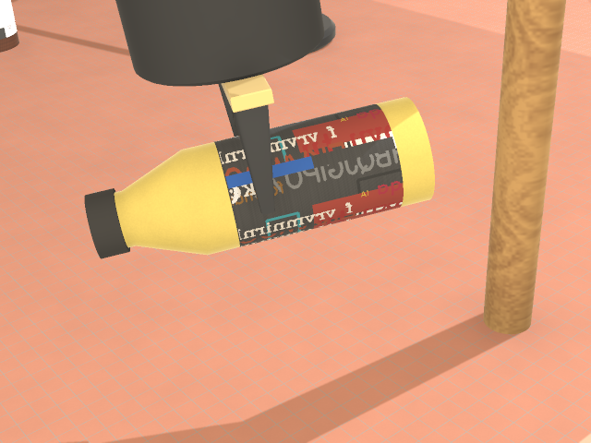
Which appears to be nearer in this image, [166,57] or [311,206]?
[166,57]

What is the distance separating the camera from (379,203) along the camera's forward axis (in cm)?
39.4

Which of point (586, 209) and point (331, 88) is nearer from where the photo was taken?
point (586, 209)

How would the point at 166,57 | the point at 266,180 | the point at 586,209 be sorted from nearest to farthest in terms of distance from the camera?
the point at 166,57 → the point at 266,180 → the point at 586,209

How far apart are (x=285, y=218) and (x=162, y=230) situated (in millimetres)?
54

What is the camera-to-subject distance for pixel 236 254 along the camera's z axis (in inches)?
23.66

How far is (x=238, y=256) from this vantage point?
599 millimetres

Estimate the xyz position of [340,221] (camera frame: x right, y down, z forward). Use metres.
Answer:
(0.021, 0.000, 0.401)

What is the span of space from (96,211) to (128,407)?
13.5 centimetres

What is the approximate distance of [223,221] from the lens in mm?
379

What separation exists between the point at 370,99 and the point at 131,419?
1.556 feet

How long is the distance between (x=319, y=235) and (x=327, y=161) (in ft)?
0.788

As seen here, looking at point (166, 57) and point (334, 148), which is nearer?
point (166, 57)

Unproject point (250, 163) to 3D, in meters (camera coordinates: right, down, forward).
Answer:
(-0.018, -0.023, 0.353)

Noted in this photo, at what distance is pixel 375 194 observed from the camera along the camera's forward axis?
0.389 metres

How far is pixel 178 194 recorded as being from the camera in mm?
377

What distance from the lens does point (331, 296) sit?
551mm

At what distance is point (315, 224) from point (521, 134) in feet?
0.420

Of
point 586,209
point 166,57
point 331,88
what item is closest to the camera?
point 166,57

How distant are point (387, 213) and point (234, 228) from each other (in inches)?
10.92

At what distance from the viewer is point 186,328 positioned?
1.732 feet

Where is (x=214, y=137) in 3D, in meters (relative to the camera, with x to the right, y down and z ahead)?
(-0.073, -0.075, 0.779)

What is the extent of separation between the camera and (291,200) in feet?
1.250
